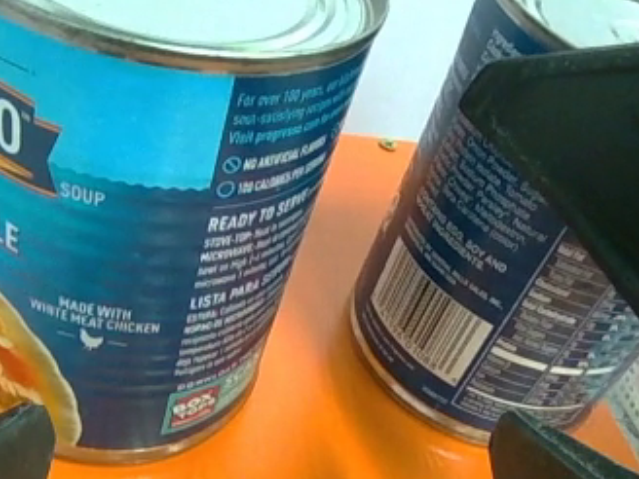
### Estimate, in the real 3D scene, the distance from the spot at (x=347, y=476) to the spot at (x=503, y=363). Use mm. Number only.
50

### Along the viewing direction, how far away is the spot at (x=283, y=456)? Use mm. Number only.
194

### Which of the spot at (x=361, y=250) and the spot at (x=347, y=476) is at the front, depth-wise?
spot at (x=347, y=476)

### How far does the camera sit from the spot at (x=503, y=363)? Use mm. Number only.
195

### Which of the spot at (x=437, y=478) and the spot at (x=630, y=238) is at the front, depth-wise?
spot at (x=630, y=238)

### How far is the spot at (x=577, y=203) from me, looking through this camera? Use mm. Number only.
152

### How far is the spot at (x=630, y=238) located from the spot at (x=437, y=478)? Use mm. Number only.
89

